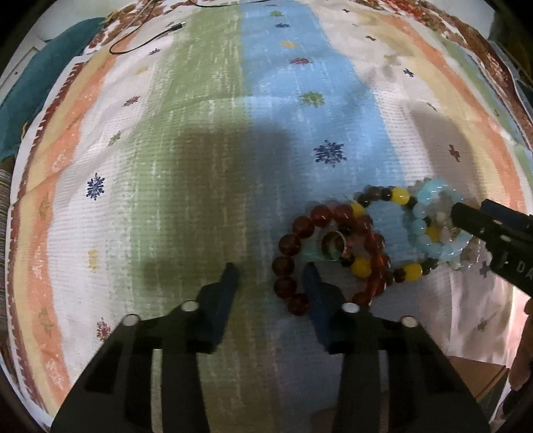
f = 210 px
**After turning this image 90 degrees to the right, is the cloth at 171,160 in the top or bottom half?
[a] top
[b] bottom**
[a]

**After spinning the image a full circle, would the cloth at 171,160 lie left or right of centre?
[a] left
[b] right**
[a]

